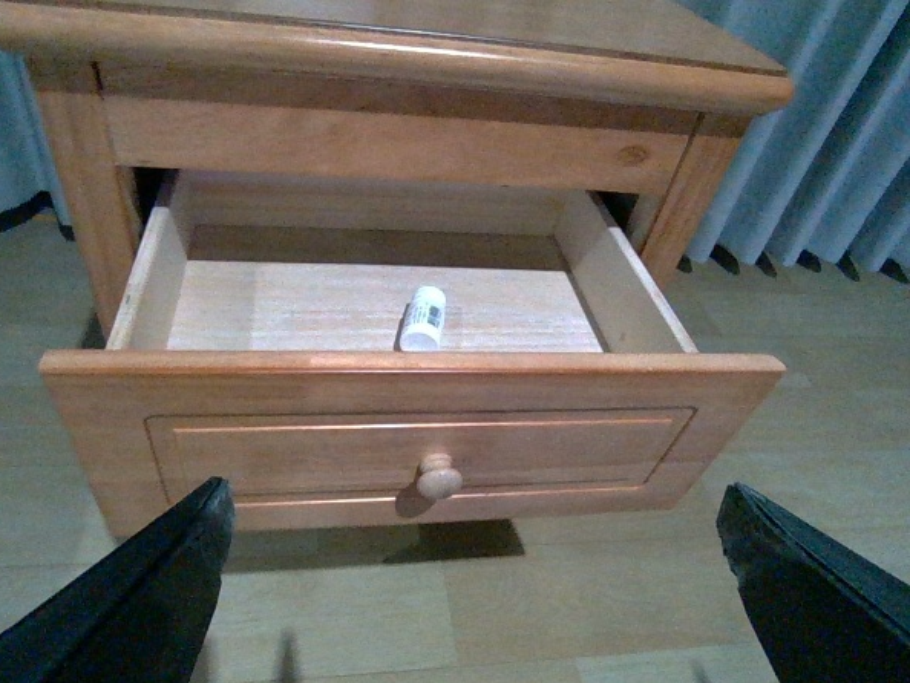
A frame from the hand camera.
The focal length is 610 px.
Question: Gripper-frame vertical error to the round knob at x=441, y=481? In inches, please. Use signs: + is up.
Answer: -5.6

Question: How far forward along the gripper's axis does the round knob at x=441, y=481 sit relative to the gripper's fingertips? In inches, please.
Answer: 7.0

